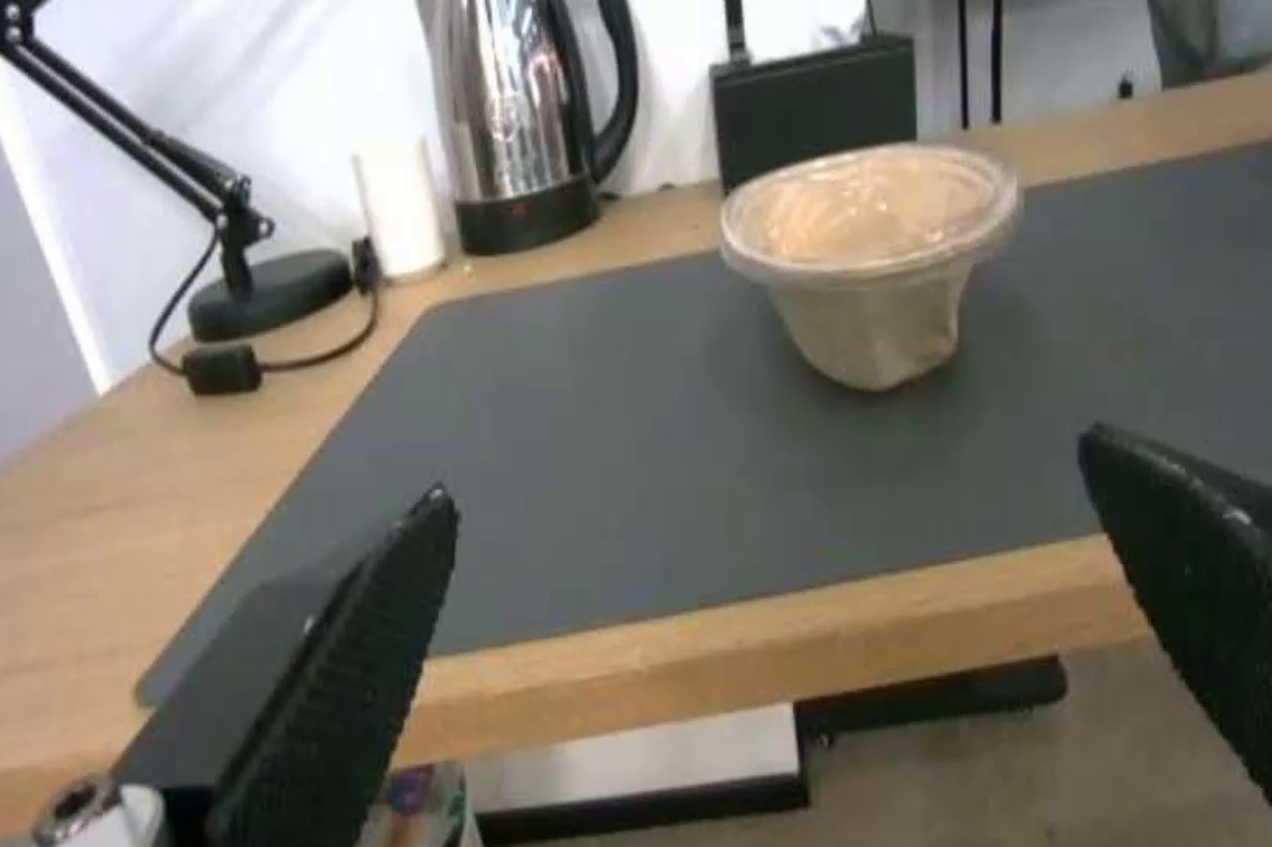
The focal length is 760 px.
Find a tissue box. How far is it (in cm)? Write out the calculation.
Location: (795, 109)
Opposite edges: (716, 129), (915, 92)
Size in pixels = sqrt((915 - 716)^2 + (129 - 92)^2) = 202 px
Actual size ≈ 20.2 cm
Distance = focal length * actual size / size in pixels = 760 * 20.2 / 202 = 76.0 cm
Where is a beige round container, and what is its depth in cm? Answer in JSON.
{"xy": [888, 288], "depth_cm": 31.5}
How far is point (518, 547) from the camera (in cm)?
32.1
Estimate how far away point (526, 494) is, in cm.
35.7
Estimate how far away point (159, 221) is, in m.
0.917
